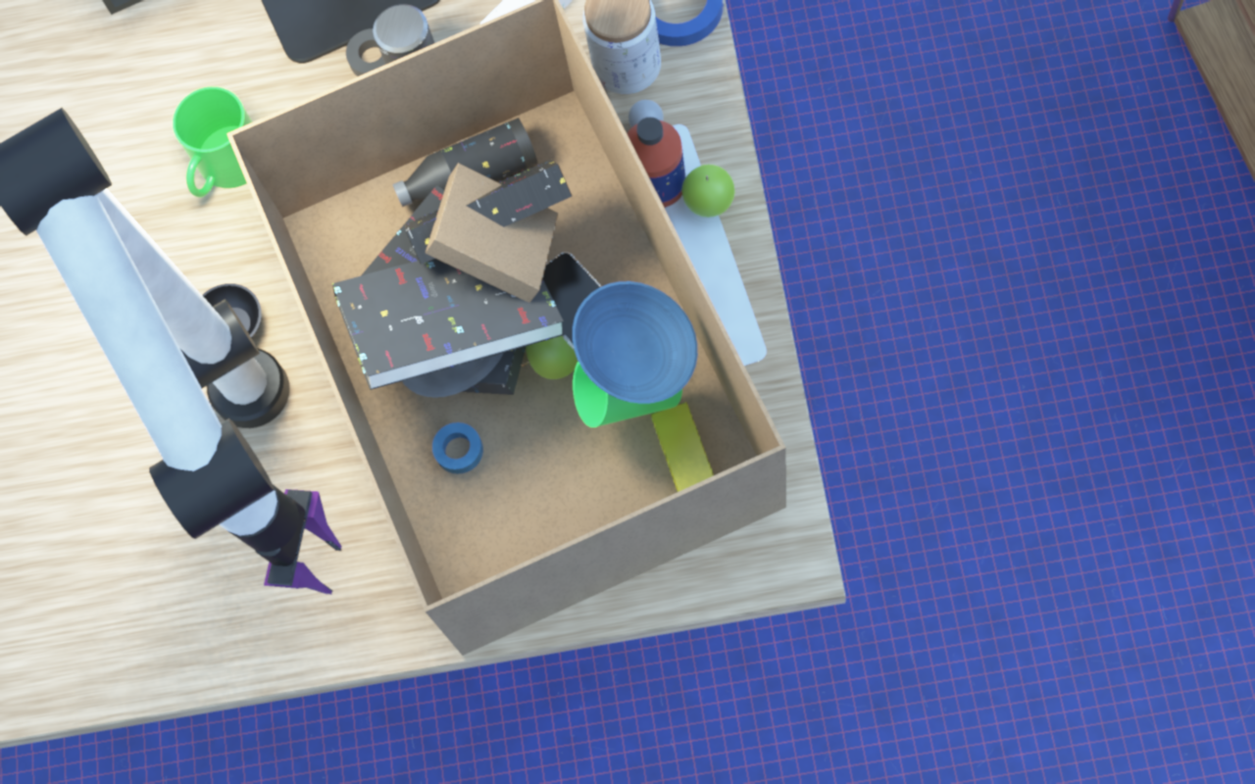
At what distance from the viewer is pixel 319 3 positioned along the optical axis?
231.7 centimetres

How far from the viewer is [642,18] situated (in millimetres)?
2125

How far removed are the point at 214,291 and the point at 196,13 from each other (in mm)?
408

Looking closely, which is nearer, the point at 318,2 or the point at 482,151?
the point at 482,151

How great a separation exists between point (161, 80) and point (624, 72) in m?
0.602

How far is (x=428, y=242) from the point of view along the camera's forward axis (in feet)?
6.523

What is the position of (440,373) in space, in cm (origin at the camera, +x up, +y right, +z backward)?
(2.1, -21.4, -208.3)

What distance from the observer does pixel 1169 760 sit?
2721 mm

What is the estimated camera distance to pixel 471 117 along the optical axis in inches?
86.70

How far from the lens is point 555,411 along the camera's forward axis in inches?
83.07

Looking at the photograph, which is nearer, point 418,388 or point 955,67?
point 418,388

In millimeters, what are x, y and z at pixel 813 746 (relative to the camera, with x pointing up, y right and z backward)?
(-542, 284, -2773)

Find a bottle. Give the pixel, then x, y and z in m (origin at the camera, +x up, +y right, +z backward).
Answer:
[660,157], at (0.270, 0.038, -2.089)

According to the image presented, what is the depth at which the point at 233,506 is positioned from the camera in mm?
1492

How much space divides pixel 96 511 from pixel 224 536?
6.24 inches

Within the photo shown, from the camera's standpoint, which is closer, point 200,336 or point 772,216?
point 200,336

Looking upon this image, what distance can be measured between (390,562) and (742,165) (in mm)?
637

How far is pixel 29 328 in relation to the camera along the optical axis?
7.242 ft

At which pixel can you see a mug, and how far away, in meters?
[209,131], 2.265 meters
